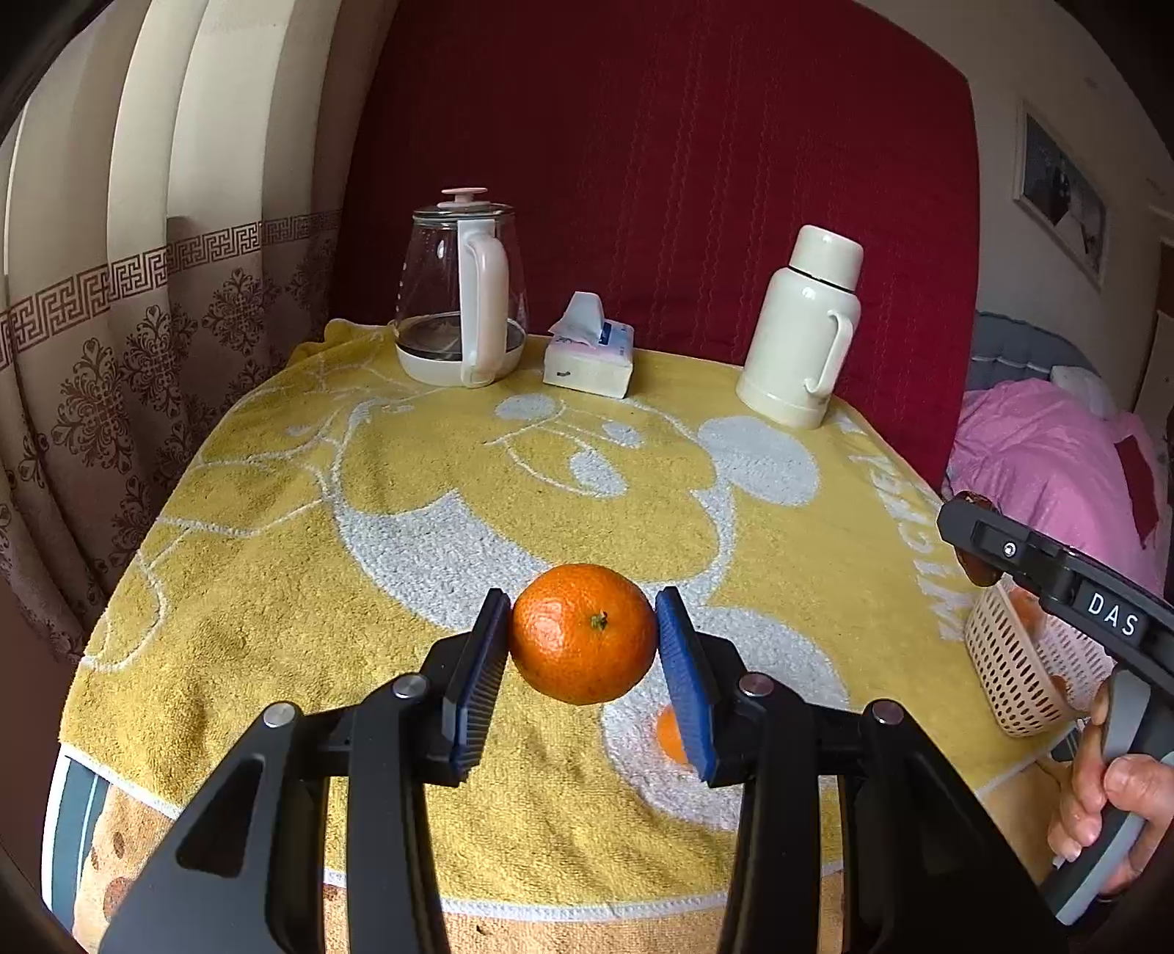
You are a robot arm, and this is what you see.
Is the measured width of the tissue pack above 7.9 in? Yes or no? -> no
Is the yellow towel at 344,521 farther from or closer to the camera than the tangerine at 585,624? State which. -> farther
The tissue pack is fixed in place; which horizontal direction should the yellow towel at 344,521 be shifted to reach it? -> right
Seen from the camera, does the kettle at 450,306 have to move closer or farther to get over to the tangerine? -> closer
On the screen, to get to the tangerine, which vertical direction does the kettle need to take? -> down
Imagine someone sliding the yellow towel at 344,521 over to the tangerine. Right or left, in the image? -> right
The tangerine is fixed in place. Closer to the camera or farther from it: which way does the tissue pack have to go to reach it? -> closer
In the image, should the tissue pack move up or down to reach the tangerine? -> down
